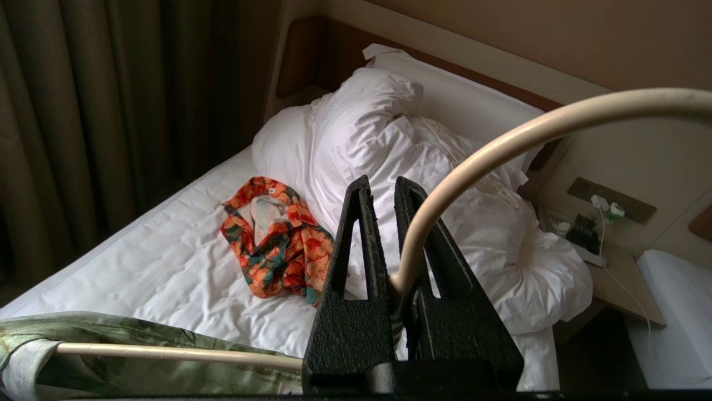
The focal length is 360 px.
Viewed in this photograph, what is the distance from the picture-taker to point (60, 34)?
1171mm

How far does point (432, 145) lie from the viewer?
0.940m

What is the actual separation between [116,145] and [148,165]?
24.1 cm

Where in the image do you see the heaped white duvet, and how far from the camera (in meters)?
(387,160), 0.900 meters

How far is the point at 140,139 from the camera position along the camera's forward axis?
158.9 cm

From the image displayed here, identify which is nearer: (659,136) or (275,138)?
(275,138)

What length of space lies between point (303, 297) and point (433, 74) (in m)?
0.847

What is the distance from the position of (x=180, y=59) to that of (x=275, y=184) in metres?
1.013

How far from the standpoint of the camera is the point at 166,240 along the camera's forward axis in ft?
2.998

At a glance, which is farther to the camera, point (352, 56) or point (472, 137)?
point (352, 56)

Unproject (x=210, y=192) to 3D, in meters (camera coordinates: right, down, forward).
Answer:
(-0.449, -0.031, 1.099)

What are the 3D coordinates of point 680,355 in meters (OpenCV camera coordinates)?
(1.088, 0.512, 1.198)

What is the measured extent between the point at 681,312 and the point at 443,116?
1120 mm

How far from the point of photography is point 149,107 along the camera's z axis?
1575 millimetres

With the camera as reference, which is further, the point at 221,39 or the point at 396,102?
the point at 221,39

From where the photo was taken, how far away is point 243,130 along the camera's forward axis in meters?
2.012

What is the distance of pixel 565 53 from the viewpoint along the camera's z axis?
135.4 centimetres

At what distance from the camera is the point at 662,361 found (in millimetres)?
1256
